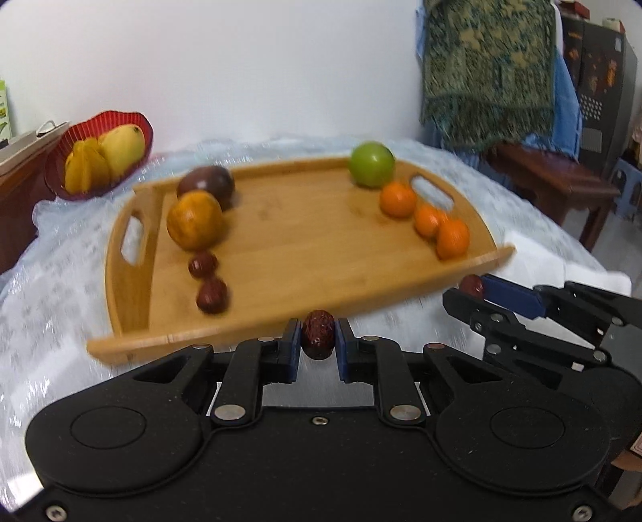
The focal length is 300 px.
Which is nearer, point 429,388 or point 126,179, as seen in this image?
point 429,388

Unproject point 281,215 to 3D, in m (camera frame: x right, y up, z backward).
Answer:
(-0.040, 0.040, -0.314)

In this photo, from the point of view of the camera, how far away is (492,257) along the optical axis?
0.248 metres

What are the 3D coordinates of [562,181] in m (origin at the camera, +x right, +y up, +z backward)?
(0.574, 0.168, -0.518)

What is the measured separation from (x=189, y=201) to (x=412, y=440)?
24.5 centimetres

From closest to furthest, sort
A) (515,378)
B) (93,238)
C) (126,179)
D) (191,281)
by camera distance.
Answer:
1. (515,378)
2. (191,281)
3. (93,238)
4. (126,179)

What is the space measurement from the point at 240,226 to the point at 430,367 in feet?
0.807

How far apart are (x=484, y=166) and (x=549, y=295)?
0.724 metres

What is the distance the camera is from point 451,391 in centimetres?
6.6

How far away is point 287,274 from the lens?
244 millimetres

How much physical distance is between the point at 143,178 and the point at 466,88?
73.4cm

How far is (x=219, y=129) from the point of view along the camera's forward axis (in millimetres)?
652

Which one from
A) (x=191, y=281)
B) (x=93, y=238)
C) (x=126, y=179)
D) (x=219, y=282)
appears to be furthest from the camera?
(x=126, y=179)

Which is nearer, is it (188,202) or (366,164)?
(188,202)

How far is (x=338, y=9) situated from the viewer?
1.805 feet

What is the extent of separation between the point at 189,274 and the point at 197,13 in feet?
2.018

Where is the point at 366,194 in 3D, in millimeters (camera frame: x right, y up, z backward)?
(58, 71, -362)

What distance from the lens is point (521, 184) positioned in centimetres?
63.6

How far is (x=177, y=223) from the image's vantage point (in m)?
0.234

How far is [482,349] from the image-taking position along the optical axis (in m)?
0.203

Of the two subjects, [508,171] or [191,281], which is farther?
[508,171]

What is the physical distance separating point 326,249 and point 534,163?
0.670 meters

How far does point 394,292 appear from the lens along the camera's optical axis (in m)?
0.219
